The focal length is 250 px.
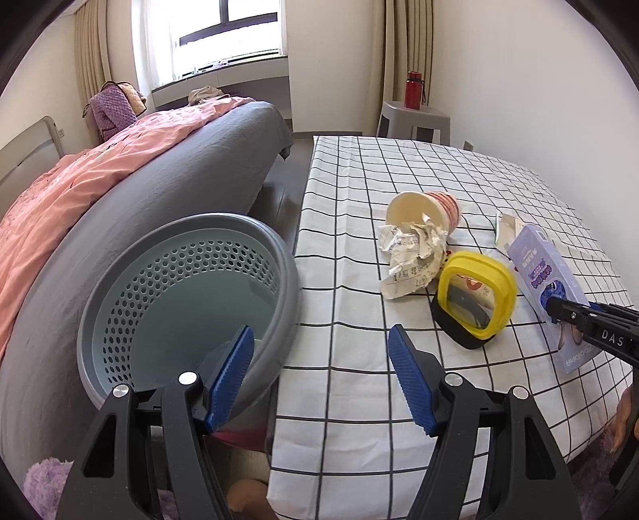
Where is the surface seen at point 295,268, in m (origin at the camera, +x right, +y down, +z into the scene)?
(-0.023, -0.004, 0.222)

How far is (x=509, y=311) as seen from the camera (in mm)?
143

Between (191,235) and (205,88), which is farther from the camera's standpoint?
(205,88)

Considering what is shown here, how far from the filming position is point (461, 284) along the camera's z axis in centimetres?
18.5

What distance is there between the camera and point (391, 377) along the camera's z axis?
0.559 ft

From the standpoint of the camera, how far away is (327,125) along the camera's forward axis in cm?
177.2

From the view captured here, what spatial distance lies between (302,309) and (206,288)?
21.3 cm

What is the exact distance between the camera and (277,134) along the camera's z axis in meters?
0.99

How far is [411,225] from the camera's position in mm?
231

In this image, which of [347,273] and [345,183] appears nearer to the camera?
[347,273]

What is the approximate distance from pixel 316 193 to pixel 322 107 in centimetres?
180.4

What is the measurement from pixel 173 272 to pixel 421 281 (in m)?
0.33

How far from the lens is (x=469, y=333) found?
17.6 centimetres

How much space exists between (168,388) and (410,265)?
19.8 centimetres

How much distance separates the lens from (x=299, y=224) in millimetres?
287

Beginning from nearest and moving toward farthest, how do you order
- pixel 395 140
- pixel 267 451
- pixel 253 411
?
pixel 267 451
pixel 253 411
pixel 395 140

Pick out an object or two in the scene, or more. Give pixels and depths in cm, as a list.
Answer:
- basket [191,304]: 35.3 cm

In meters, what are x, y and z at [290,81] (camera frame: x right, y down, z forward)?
(-0.235, -1.503, 1.494)
